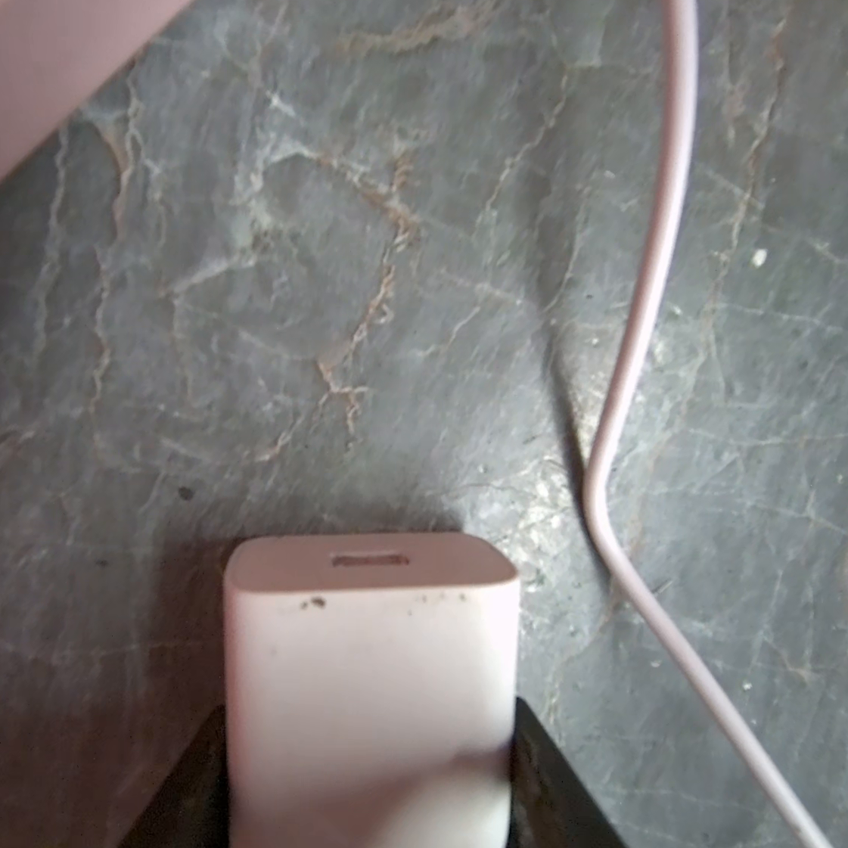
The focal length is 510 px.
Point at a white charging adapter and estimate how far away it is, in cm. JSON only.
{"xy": [369, 623], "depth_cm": 7.3}
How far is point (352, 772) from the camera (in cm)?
7.4
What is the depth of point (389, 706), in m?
0.074
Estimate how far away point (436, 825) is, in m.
0.077
